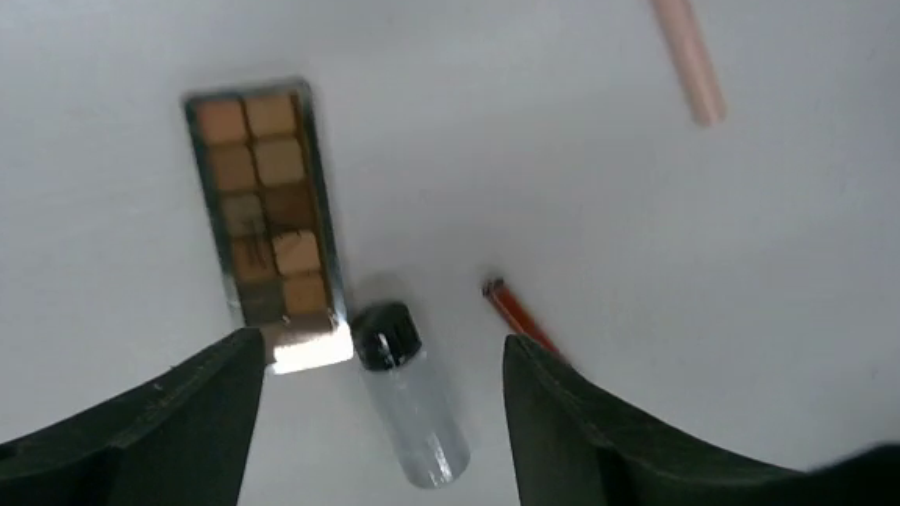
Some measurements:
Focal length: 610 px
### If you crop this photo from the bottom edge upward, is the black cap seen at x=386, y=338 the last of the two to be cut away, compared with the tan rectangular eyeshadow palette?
no

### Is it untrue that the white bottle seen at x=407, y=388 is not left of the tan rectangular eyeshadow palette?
no

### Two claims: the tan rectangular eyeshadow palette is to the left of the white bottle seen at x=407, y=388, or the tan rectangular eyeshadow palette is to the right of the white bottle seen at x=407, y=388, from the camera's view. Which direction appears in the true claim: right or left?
left

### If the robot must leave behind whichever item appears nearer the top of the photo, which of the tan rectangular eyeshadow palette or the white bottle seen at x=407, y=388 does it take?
the white bottle

